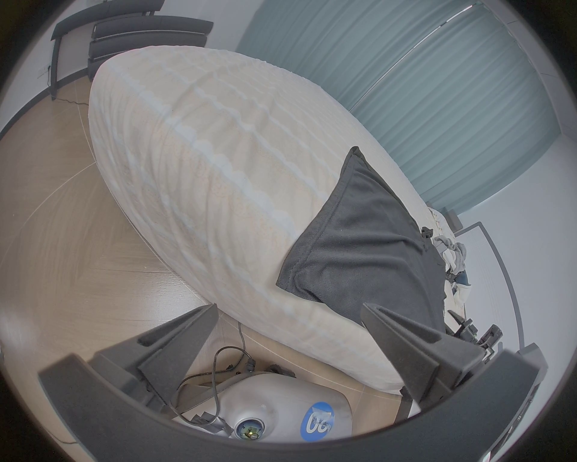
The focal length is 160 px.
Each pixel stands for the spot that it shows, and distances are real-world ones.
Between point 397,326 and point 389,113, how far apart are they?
5.816 ft

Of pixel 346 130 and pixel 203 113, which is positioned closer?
pixel 203 113

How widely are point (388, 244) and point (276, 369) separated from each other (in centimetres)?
44.8

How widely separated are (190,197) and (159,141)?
0.244 ft

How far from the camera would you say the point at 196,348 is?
0.06 m

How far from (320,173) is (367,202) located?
10.3 cm

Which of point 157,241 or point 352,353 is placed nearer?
point 352,353

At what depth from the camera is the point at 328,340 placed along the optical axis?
18.2 cm

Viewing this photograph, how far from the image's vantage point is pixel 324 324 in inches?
6.41

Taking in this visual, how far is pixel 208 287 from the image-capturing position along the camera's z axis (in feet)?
0.78

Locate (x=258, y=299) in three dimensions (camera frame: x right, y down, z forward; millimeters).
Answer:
(-35, 81, 175)

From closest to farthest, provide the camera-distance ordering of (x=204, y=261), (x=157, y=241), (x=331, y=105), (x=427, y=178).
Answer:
1. (x=204, y=261)
2. (x=157, y=241)
3. (x=331, y=105)
4. (x=427, y=178)

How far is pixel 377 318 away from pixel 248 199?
13.3 centimetres

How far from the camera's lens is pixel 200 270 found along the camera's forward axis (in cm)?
20.7

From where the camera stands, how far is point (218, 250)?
151mm

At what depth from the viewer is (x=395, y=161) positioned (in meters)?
1.33

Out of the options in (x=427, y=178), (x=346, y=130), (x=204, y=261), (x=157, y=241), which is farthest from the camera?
(x=427, y=178)

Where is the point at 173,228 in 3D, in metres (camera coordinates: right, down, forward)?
(-0.142, -0.004, 0.168)

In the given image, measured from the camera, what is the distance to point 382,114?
3.655 ft

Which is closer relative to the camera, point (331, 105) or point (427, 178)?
point (331, 105)

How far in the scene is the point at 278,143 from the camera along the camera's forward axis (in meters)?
0.20

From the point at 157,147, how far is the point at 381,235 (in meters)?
0.31

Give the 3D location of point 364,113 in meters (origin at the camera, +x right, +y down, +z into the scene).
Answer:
(0.733, -1.128, 1.188)
